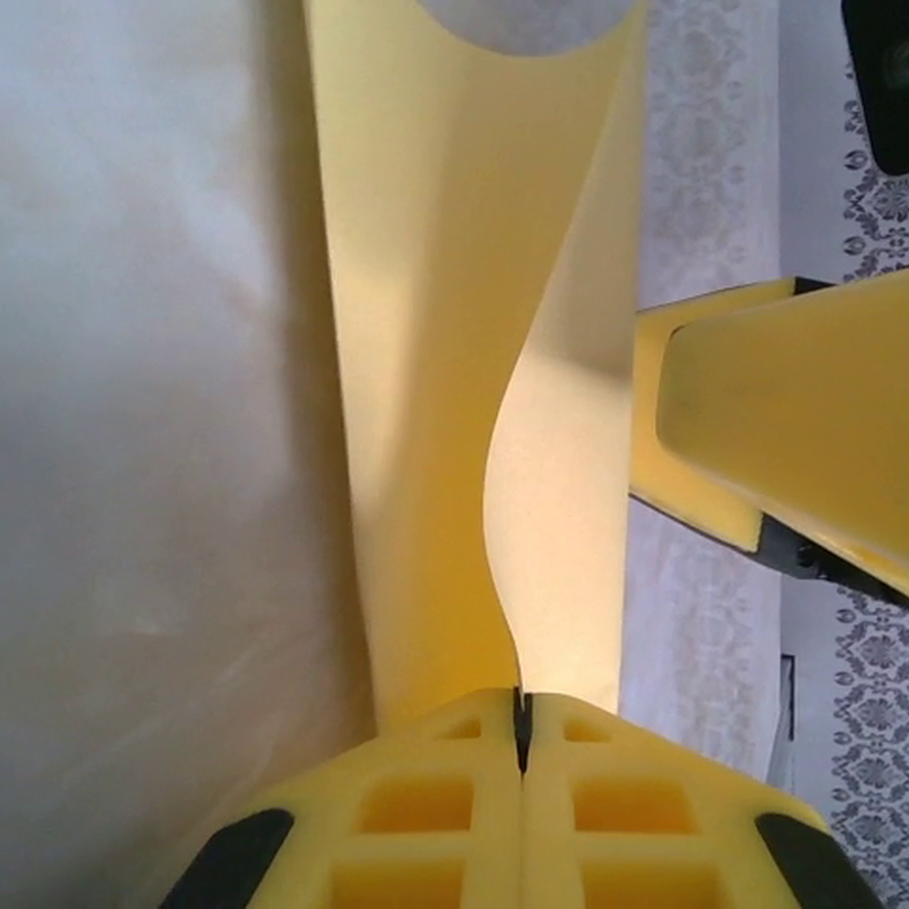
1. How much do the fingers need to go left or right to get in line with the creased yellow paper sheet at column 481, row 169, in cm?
left by 0.6
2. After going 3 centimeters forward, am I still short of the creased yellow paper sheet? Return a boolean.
true
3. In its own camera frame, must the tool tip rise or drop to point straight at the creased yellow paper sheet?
up
